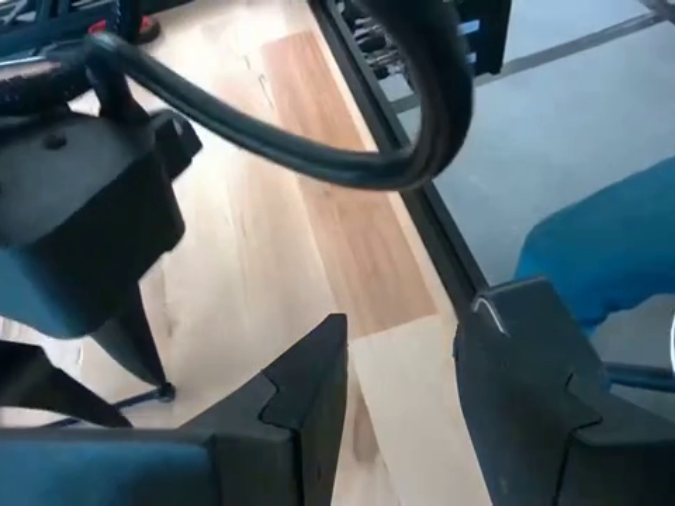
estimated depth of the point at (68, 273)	10.1 centimetres
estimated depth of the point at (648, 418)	5.8 centimetres
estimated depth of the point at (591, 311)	58.9 centimetres
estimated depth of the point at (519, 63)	157.7 centimetres
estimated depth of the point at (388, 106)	30.7 centimetres
